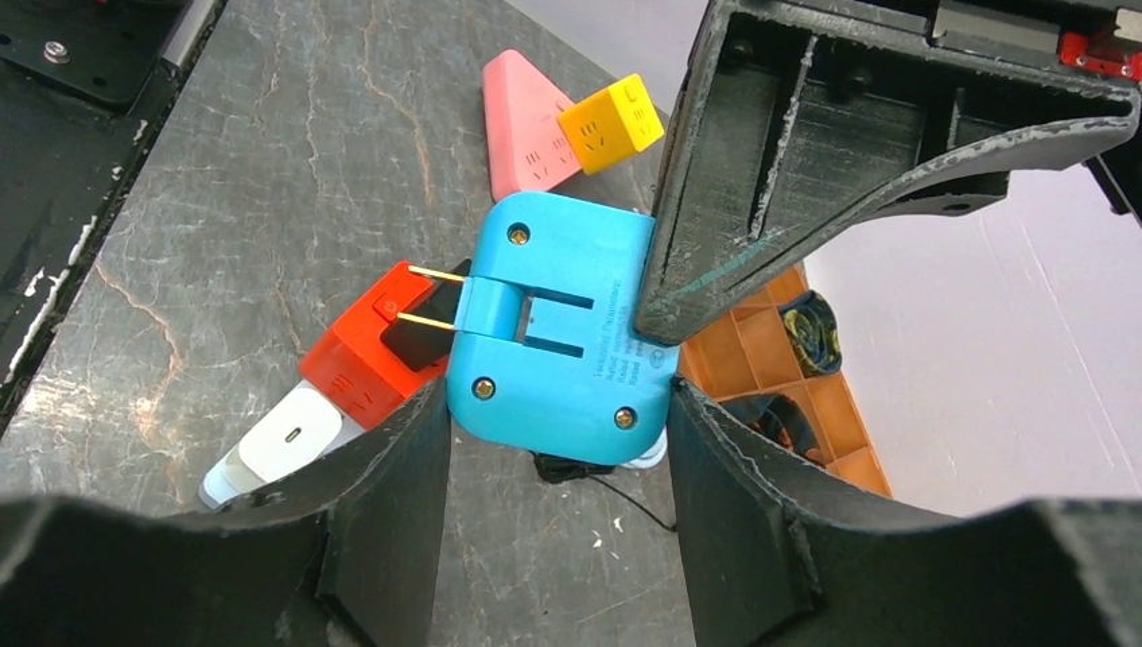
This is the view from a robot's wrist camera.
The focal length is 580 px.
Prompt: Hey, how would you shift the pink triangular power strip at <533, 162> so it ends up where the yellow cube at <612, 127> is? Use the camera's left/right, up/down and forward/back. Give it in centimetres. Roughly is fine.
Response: Right by 6 centimeters; up by 3 centimeters; forward by 1 centimeter.

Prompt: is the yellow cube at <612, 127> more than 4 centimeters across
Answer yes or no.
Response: Yes.

